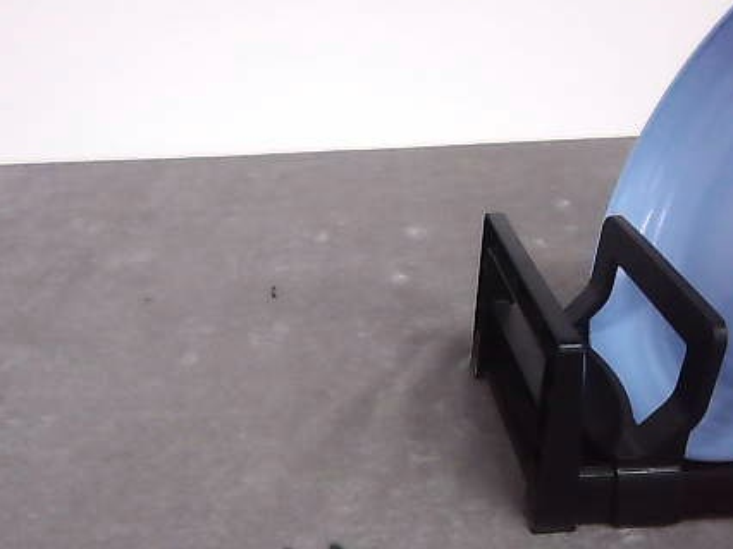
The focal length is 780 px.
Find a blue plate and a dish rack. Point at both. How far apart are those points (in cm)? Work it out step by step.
Blue plate: at (730, 178), depth ≈ 33.9 cm
Dish rack: at (596, 467), depth ≈ 28.6 cm
Difference in the image plane ≈ 14.2 cm
Depth difference = 33.9 − 28.6 = 5.3 cm
Total distance = √(difference in the image plane² + depth difference²) = √(14.2² + 5.3²) = 15.2 cm
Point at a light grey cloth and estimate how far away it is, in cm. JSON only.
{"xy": [145, 419], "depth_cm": 36.6}
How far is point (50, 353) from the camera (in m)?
0.422
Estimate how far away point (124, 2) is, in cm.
65.1
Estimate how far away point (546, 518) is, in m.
0.288
